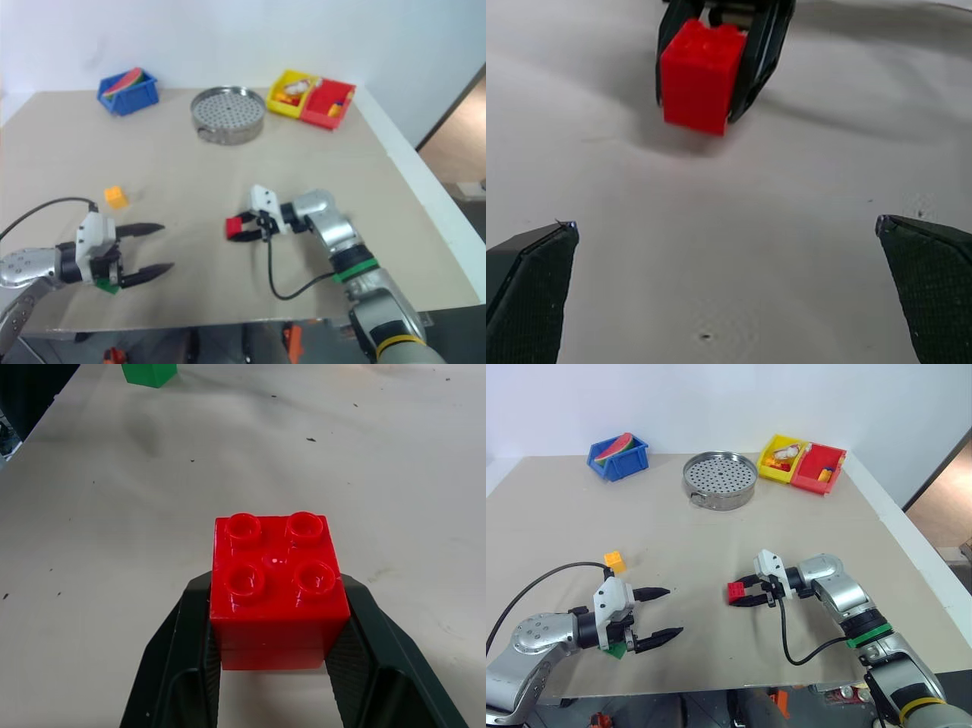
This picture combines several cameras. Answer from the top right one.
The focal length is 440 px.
Camera distance of the red cube at <698, 75>?
183 mm
How wide does the red cube at <698, 75> measure?
32 mm
From end to end, how long is the red cube at <698, 75>?
46 mm
